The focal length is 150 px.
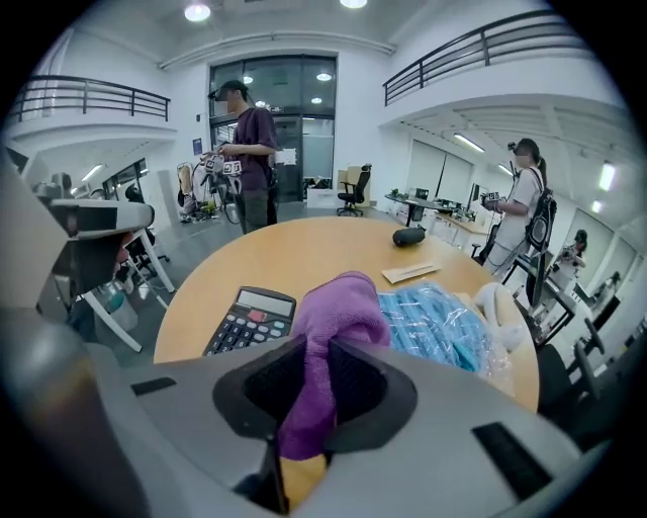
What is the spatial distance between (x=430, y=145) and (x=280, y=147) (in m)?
4.528

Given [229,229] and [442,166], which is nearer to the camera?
[229,229]

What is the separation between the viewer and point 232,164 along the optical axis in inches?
28.15

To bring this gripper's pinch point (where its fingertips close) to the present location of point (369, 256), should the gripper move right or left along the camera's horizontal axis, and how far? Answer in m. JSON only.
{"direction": "right", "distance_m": 0.158}

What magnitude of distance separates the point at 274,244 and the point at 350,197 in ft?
10.083

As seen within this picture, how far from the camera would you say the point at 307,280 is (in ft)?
1.177

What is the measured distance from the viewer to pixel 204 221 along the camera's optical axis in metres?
3.249

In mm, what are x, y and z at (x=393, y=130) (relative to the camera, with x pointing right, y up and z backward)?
(2061, 3679, -3238)

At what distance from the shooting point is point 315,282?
0.353 m

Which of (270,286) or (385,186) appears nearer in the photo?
(270,286)

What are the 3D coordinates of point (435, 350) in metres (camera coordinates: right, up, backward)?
(0.160, -0.124, -0.165)

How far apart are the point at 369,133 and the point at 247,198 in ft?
13.863

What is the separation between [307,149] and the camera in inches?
143.81

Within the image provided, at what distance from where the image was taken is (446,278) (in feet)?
1.160

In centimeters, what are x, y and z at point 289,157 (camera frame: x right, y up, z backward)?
(-83.7, 287.1, -368.9)

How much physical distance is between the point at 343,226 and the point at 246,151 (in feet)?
2.614

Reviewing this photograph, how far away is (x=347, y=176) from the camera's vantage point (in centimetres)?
386.7

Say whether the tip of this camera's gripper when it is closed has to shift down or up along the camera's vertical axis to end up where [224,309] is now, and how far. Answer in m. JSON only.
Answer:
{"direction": "down", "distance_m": 0.045}

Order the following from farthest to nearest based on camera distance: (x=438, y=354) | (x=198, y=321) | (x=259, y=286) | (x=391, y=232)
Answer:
1. (x=391, y=232)
2. (x=259, y=286)
3. (x=198, y=321)
4. (x=438, y=354)

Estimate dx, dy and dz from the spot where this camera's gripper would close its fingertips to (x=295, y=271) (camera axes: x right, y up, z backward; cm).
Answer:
(-5.6, 2.7, -28.3)

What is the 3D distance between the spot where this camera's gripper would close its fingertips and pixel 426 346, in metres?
0.183

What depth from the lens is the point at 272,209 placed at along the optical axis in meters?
1.195

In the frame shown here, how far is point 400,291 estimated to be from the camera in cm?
28.6

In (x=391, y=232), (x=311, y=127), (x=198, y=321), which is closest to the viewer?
(x=198, y=321)

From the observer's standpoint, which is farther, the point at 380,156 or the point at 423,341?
the point at 380,156

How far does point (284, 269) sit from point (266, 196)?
34.68 inches

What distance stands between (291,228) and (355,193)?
9.398ft
